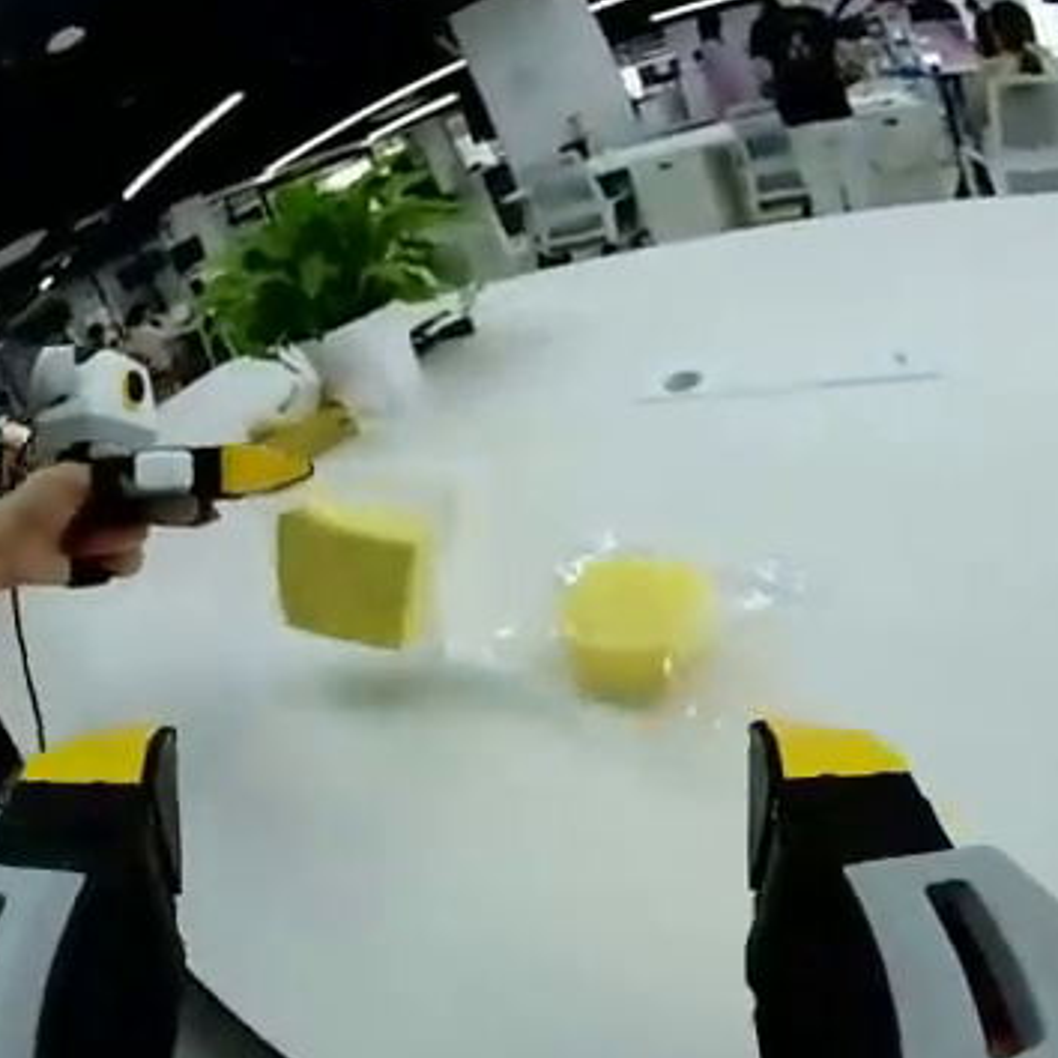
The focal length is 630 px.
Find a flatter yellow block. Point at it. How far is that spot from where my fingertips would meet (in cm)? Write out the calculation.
Where the fingertips would meet: pixel (514, 713), depth ≈ 12.8 cm
Flatter yellow block: pixel (354, 563), depth ≈ 33.3 cm
Ahead = object depth - fingertip depth = 33.3 - 12.8 = 20.5 cm
Right of the fingertips ≈ -6.9 cm
Down from the fingertips ≈ 0.2 cm
Distance = sqrt(ahead^2 + right^2 + down^2) = sqrt(20.5^2 + (-6.9)^2 + 0.2^2) = 21.6 cm
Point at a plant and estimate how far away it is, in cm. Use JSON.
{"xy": [342, 255], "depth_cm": 76.8}
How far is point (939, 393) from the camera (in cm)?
38.8
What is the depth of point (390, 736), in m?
0.34
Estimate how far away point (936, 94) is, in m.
2.09
